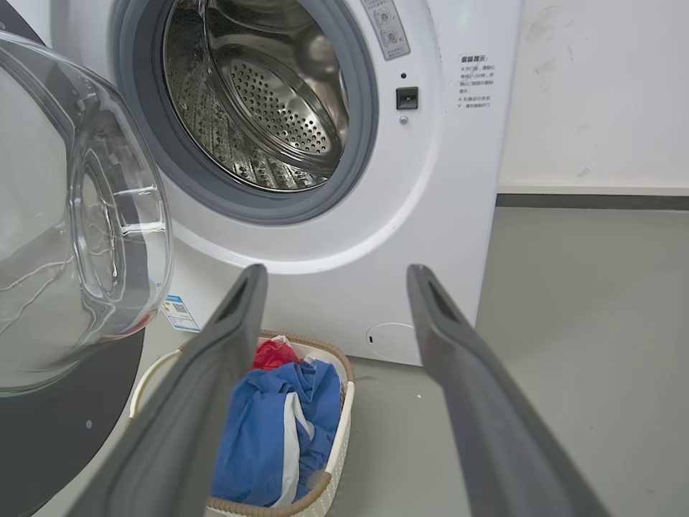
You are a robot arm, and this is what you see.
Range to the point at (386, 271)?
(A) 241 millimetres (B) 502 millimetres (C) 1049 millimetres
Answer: B
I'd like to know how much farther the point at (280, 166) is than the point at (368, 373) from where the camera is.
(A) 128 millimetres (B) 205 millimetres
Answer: A
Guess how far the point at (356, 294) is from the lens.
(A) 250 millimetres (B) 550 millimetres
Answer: B
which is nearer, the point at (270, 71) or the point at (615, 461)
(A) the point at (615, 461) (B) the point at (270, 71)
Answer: A
